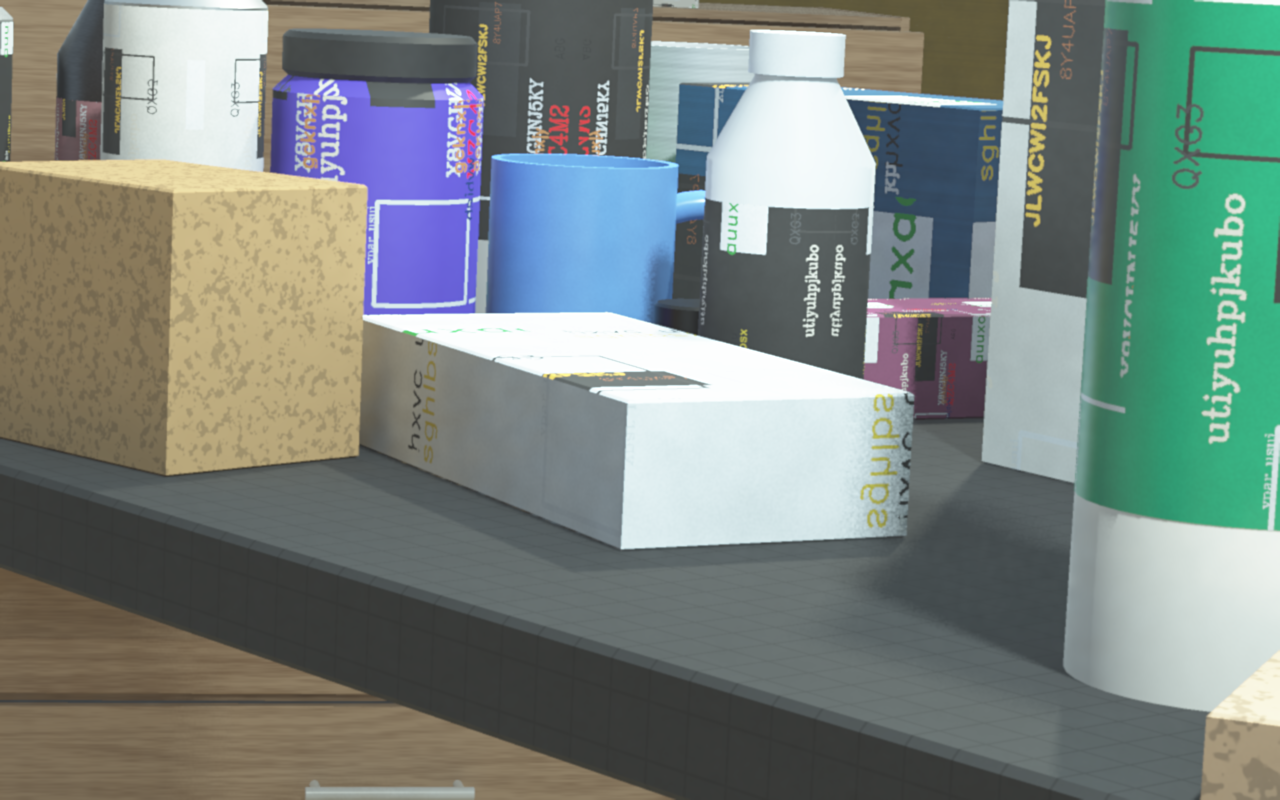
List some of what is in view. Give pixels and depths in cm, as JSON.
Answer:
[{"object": "box", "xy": [180, 314], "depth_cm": 94.0}]

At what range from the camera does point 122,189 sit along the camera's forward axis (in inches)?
37.34

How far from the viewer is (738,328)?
103.4cm

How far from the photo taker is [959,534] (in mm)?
911

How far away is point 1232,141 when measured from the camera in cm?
69.2

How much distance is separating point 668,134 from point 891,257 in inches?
6.87

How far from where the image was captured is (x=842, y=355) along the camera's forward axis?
103.8 cm

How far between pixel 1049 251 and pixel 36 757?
6.257 feet

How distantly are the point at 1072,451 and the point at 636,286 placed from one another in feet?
0.640

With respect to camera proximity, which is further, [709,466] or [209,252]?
[209,252]

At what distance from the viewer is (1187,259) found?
27.54 inches

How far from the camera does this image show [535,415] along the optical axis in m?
0.905

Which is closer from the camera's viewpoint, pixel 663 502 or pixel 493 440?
pixel 663 502

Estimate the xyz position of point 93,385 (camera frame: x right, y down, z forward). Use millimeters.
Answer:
(-159, -4, 964)

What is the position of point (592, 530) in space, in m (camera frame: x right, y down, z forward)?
(-0.013, 0.034, 0.876)

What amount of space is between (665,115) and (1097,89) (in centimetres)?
45.9

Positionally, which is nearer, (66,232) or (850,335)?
(66,232)

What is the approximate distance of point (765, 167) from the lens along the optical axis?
1.024 m
